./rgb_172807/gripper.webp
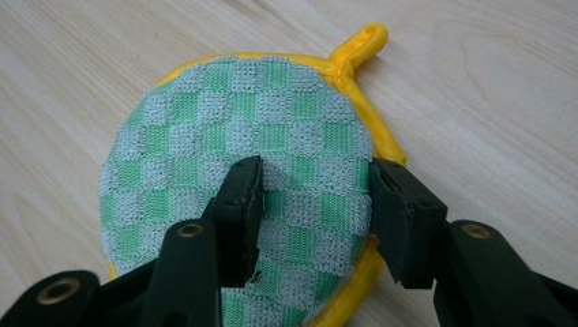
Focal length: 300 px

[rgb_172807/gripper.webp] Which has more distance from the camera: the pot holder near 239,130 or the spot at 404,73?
In terms of distance to the camera, between the spot at 404,73 and the pot holder near 239,130 the larger belongs to the spot at 404,73.

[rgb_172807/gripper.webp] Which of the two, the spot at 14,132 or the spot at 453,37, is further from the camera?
Of the pair the spot at 14,132 and the spot at 453,37, the one farther out is the spot at 14,132.

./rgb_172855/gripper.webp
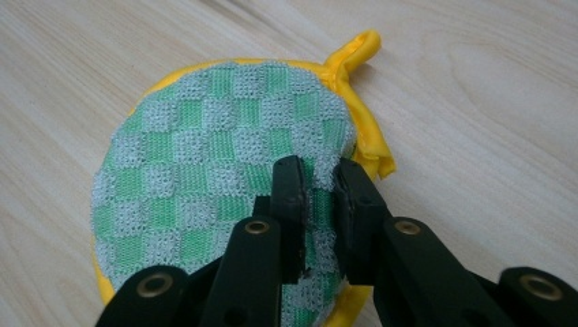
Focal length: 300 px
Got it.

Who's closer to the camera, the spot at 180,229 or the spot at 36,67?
Of the two, the spot at 180,229 and the spot at 36,67, the one nearest the camera is the spot at 180,229.

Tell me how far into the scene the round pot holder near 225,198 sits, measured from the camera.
The depth of the round pot holder near 225,198 is 10.3 centimeters.

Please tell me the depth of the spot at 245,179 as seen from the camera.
The camera is separated from the spot at 245,179 by 10.1 centimeters.

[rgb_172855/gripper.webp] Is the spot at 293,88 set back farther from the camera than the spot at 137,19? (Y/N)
N

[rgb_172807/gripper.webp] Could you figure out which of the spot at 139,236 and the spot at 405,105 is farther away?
Comparing the spot at 139,236 with the spot at 405,105, the object at greater depth is the spot at 405,105.

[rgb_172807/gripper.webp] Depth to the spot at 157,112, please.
The depth of the spot at 157,112 is 11.1 centimeters.

